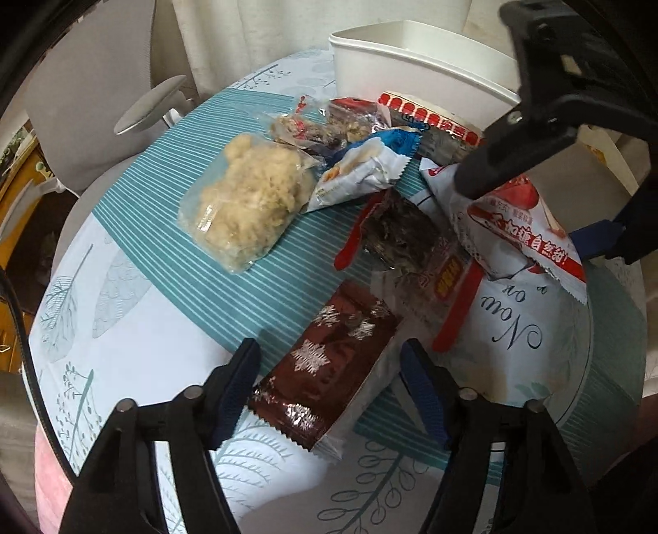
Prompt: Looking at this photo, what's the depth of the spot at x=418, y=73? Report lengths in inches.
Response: Approx. 4.4 in.

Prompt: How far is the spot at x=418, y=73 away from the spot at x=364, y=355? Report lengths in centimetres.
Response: Approx. 17.0 cm.

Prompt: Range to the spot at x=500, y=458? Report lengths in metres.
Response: Approx. 0.094 m.

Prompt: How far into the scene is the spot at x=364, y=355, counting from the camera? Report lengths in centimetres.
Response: Approx. 11.0 cm.

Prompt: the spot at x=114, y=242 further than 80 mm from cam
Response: Yes.

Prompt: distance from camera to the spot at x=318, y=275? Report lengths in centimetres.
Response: Approx. 14.1 cm.

